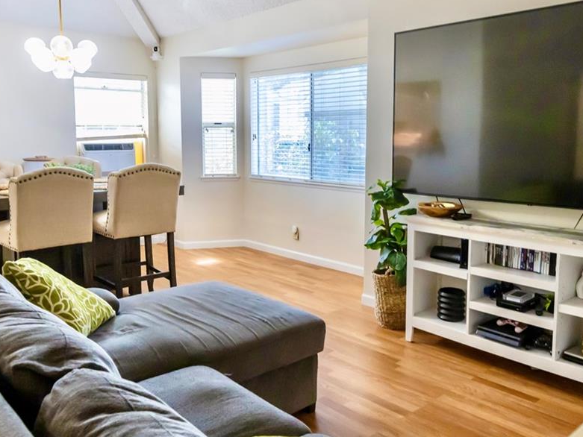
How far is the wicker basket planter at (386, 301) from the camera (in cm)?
351.4
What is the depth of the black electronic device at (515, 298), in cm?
289.6
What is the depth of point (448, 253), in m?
3.211
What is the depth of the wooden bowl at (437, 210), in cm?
325.2
